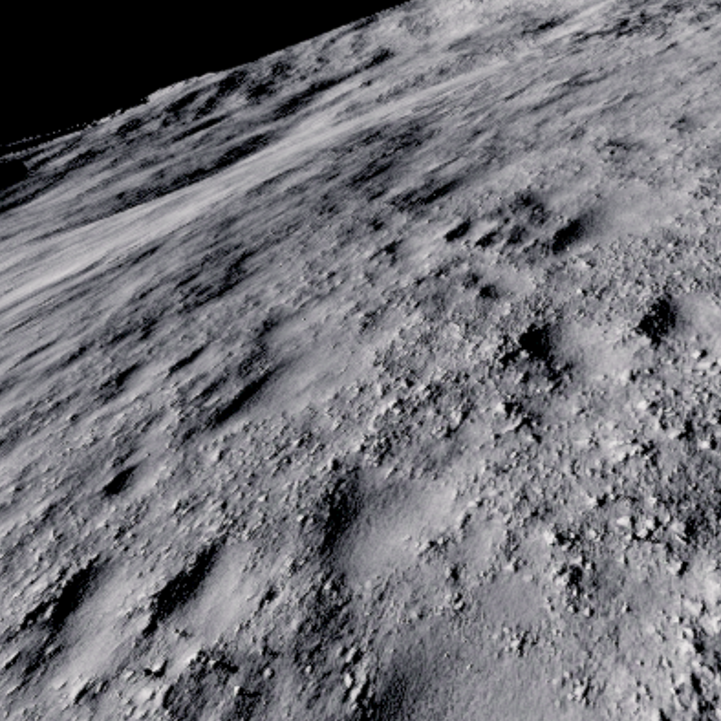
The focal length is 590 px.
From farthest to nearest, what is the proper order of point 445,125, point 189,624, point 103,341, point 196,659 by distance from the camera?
point 445,125 → point 103,341 → point 189,624 → point 196,659

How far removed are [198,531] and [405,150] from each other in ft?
42.1

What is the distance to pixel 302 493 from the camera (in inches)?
183

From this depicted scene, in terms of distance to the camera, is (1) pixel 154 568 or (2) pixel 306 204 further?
(2) pixel 306 204

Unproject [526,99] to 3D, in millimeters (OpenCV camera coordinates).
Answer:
(4688, -7385, 15511)

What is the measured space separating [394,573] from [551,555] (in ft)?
3.11

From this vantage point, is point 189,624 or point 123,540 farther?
point 123,540

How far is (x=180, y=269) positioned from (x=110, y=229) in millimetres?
13107

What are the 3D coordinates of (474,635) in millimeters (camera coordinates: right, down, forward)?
(602, 1391, 3088)

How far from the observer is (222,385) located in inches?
272

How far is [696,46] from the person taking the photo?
1333cm

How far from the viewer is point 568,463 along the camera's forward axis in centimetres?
376

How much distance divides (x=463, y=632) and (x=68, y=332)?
10584 mm

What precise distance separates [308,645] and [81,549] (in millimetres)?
2646

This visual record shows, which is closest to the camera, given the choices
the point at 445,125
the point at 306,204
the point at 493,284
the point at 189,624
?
the point at 189,624

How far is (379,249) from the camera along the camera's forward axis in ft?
29.1

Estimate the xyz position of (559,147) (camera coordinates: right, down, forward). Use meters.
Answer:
(3.62, -3.89, 10.00)

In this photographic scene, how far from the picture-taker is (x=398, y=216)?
10.0 metres

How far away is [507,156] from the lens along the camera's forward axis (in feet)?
35.4

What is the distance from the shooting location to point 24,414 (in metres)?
8.65

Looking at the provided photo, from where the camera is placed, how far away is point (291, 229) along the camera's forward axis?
12116mm

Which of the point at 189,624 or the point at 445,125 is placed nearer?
the point at 189,624

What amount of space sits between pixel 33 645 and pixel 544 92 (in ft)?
53.6
